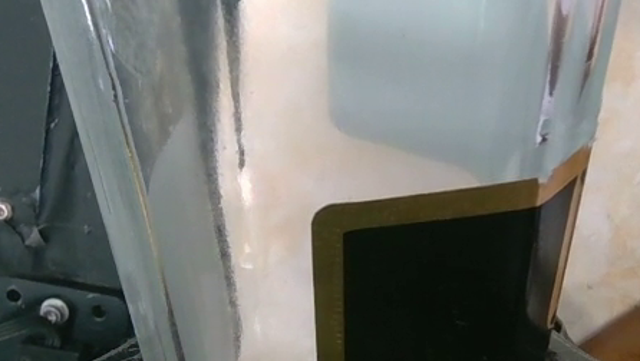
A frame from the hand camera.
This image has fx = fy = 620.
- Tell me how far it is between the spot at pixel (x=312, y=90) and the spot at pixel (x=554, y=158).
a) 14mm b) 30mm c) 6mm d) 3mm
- b) 30mm
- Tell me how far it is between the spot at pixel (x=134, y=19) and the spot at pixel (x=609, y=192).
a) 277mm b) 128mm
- a) 277mm
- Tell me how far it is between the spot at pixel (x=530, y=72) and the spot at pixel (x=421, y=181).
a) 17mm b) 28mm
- a) 17mm
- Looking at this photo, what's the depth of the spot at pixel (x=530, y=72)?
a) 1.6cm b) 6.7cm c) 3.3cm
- b) 6.7cm
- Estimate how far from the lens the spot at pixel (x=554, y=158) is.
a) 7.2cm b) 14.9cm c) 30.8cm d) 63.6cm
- a) 7.2cm
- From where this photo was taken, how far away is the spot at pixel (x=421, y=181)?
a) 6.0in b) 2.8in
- b) 2.8in
